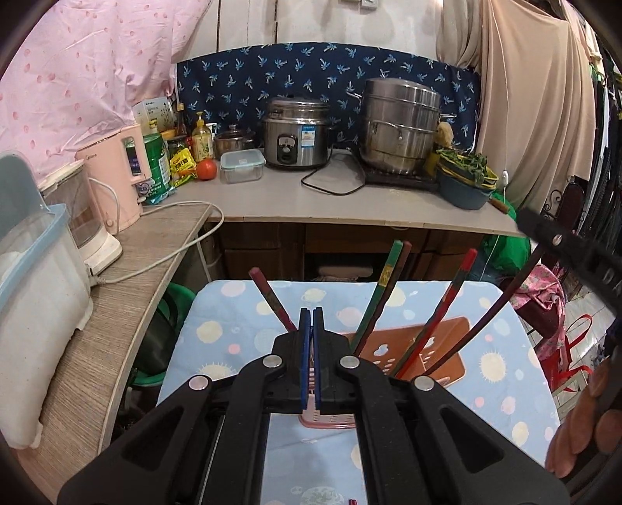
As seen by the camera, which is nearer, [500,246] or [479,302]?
[479,302]

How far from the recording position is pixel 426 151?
27.66 inches

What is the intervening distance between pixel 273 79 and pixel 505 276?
1350 millimetres

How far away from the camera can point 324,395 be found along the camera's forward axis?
6.5 cm

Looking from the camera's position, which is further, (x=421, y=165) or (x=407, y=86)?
(x=421, y=165)

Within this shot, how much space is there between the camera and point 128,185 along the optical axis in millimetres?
447

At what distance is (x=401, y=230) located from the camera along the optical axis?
726 millimetres

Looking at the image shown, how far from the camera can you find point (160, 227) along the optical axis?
0.476 metres

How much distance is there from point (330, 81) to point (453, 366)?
105.2cm

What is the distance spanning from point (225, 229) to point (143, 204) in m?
0.282

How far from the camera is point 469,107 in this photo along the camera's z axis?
775mm

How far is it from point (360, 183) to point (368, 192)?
7.5 centimetres

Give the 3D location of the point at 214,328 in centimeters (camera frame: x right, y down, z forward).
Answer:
(-16.2, 12.8, 36.3)

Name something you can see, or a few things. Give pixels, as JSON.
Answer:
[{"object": "pink holder", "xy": [443, 350]}]

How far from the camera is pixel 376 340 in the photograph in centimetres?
21.9

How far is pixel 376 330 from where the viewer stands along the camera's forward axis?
211 mm

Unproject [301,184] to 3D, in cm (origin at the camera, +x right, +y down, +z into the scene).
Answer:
(-3.1, -21.0, 72.6)

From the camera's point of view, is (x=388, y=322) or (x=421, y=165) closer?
(x=388, y=322)
